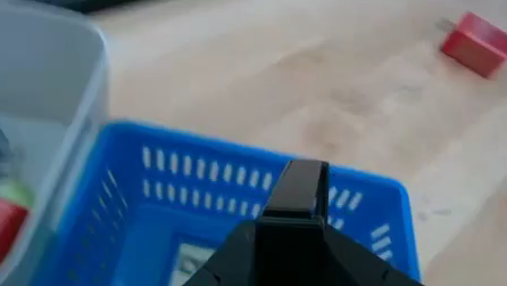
Query: Does the red block seen at (478, 45) measure less than 2.7 cm from side to side?
Result: no
Query: Which is closer: the red block seen at (478, 45), the blue tray seen at (174, 184)?
Result: the blue tray
